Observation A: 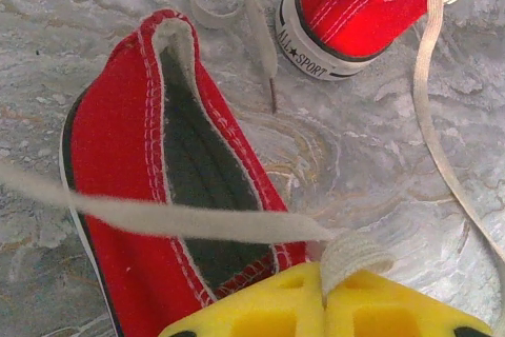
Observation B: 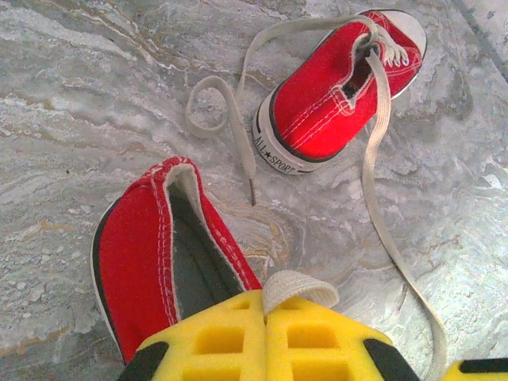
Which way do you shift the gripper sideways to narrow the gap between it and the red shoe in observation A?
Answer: right
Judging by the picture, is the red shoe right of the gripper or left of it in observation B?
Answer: left
